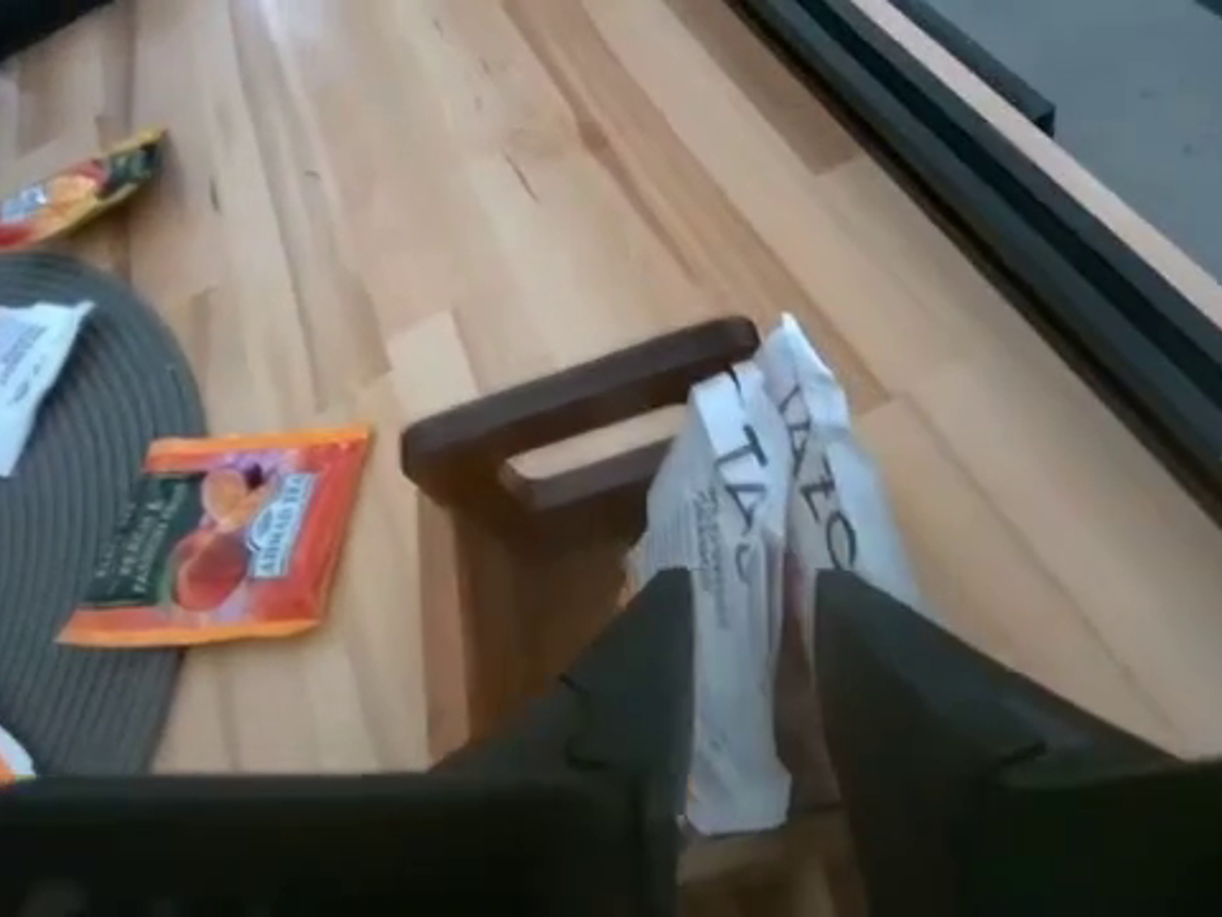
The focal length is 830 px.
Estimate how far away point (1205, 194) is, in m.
1.143
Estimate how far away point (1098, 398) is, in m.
0.188
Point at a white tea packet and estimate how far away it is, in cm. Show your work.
Position in the image: (719, 487)
Endpoints: (707, 381), (711, 834)
Apparent span = sqrt((711 - 707)^2 + (834 - 381)^2) = 453 px
Actual span ≈ 6.6 cm
Depth = focal length * actual span / apparent span = 830 * 6.6 / 453 = 12.1 cm
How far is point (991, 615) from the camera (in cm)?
17.2
